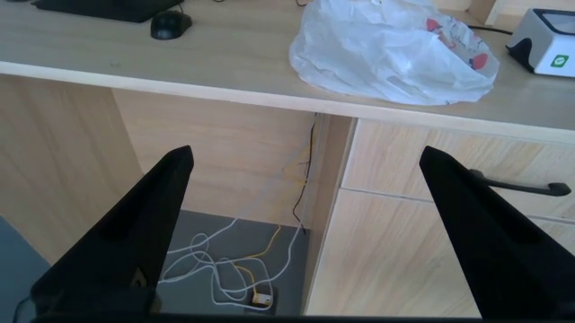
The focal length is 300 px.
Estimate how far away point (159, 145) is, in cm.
110.9
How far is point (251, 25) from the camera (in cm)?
56.2
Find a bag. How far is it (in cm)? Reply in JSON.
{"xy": [384, 49], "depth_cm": 29.1}
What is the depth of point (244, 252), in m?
1.252
